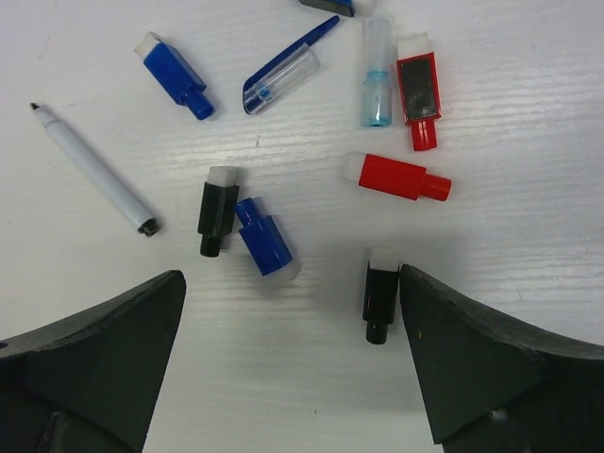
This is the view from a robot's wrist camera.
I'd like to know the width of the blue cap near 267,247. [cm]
I'd estimate 1.5 centimetres.

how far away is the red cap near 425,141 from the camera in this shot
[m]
0.140 metres from the camera.

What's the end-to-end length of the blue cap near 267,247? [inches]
Around 1.3 inches, longest side.

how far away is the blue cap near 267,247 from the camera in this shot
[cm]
I'd say 15.8 centimetres.

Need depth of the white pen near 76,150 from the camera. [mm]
181 millimetres from the camera.

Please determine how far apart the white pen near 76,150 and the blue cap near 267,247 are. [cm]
That's roughly 10.9 centimetres.

